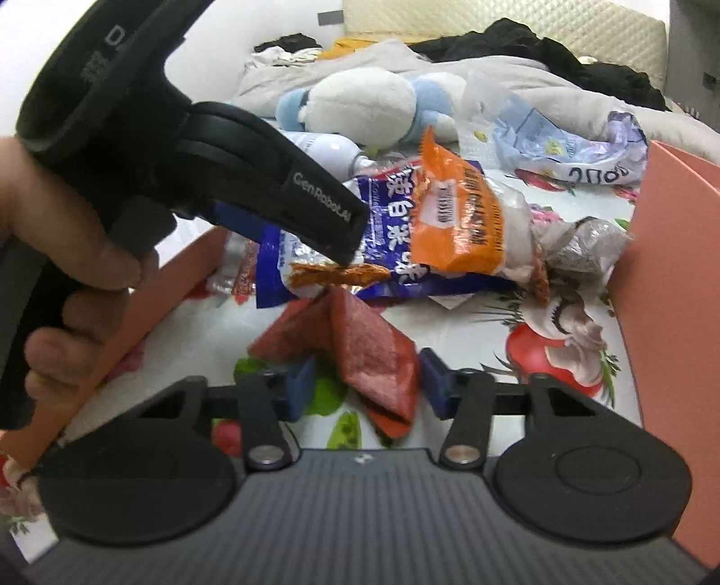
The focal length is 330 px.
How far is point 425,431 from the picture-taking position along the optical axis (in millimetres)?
142

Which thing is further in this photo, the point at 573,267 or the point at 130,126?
the point at 573,267

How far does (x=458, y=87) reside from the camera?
363 mm

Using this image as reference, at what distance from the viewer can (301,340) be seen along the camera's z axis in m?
0.15

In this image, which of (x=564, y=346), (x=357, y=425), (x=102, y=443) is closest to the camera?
(x=102, y=443)

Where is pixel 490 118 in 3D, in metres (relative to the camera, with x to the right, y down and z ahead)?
(0.163, -0.211, 0.378)

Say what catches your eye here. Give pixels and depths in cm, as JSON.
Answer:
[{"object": "blue bag", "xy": [392, 225], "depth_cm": 22.5}, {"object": "folded red snack pack", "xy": [365, 351], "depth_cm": 13.5}]

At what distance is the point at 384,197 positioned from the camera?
0.762 ft

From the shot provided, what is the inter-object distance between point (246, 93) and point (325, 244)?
839 mm

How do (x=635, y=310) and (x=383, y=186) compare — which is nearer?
(x=635, y=310)

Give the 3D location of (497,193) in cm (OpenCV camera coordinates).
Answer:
(8.6, -5.6, 20.1)

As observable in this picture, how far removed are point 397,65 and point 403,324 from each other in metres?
0.73

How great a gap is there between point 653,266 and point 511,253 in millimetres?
96

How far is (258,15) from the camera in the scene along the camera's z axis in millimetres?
1446

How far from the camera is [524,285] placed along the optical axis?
20.8 cm

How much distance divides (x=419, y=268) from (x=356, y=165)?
5.62 inches

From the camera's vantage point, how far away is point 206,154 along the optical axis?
8.7cm

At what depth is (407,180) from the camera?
235mm
